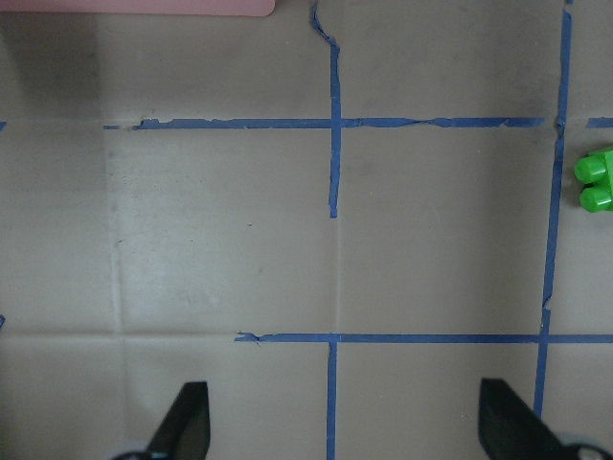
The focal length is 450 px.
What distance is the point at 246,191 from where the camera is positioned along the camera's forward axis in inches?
19.18

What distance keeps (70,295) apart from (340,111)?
367 millimetres

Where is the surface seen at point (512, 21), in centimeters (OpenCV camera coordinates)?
(21.1, -21.5, 45.7)

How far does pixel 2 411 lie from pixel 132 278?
23.6 centimetres

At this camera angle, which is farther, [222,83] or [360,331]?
[360,331]

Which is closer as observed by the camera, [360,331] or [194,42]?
[194,42]

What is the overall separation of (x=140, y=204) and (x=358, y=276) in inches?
10.02

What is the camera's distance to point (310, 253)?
1.626 ft

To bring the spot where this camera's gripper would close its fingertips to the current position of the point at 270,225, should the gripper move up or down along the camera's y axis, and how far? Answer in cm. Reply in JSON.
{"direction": "up", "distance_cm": 6.2}

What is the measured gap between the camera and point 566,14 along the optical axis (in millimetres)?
455

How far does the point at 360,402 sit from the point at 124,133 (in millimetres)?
402

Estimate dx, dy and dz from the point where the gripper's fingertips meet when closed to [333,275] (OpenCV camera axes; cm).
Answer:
(1.7, -0.7, 33.8)

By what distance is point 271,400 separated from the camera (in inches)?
20.50

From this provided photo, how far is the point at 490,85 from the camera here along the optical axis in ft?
1.532

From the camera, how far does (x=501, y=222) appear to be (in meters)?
0.487

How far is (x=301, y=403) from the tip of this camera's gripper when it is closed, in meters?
0.390

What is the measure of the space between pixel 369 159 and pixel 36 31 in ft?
1.237

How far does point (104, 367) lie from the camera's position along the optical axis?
0.519m

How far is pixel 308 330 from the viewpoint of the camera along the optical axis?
508 millimetres

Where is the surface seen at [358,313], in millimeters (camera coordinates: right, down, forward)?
(57, 95, 504)

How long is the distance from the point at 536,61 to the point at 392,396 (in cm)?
39.8

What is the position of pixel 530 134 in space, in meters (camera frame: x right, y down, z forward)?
(0.236, -0.101, 0.473)

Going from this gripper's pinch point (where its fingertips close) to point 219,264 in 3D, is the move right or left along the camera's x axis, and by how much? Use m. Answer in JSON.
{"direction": "left", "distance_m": 0.111}

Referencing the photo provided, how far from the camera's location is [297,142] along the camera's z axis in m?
0.479
